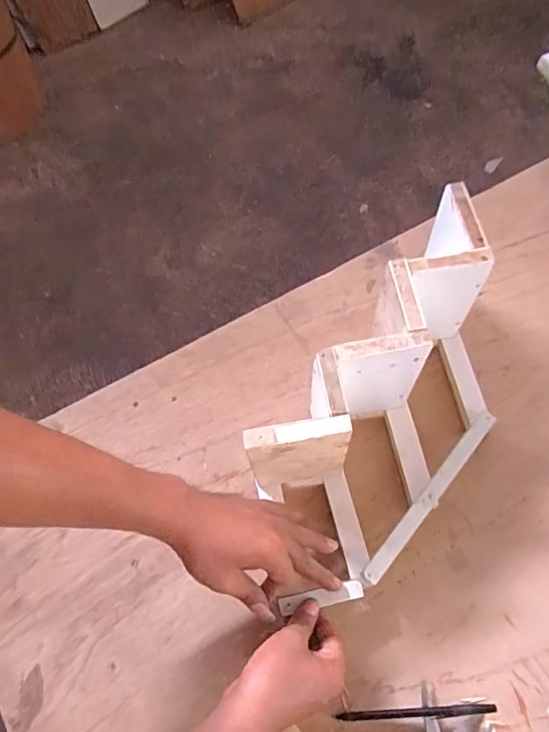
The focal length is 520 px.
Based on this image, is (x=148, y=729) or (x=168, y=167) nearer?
(x=148, y=729)

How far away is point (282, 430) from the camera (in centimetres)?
43.7

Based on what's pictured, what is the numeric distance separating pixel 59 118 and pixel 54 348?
2.504 ft

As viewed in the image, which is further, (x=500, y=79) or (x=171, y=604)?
(x=500, y=79)

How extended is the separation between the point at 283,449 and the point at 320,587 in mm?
158

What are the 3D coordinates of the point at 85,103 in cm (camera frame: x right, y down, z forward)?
(-59.6, -82.0, 172.9)

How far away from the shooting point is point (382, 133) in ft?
5.363

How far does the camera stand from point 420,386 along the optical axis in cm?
64.7

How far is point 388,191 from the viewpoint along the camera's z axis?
1.580m

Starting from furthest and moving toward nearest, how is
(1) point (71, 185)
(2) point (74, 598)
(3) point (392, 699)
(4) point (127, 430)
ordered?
(1) point (71, 185) > (4) point (127, 430) > (2) point (74, 598) > (3) point (392, 699)

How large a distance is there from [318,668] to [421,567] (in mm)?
176

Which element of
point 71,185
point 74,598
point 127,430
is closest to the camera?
point 74,598

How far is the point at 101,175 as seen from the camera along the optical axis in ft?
5.519

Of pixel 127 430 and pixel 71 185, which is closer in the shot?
pixel 127 430

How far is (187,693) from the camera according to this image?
0.504 m

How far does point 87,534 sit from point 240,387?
239 mm

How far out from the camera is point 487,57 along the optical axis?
179.1cm

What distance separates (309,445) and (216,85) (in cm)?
158.0

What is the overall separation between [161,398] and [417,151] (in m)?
1.297

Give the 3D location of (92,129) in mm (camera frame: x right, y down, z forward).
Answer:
(-571, -735, 1714)

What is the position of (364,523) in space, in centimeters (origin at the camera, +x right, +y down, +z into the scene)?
(10.4, 18.4, 57.7)

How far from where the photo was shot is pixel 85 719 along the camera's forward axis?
49.2 centimetres

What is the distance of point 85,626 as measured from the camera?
52.6 centimetres
